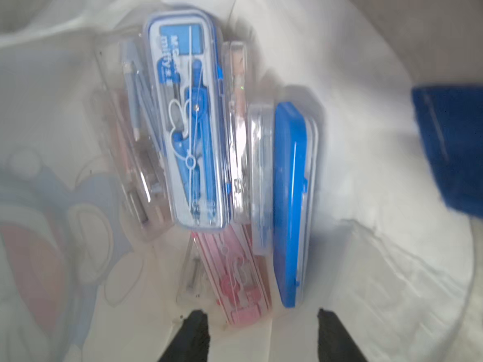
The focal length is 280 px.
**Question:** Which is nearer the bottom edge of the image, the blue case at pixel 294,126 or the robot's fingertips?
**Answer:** the robot's fingertips

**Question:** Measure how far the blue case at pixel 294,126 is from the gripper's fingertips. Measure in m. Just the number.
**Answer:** 0.110

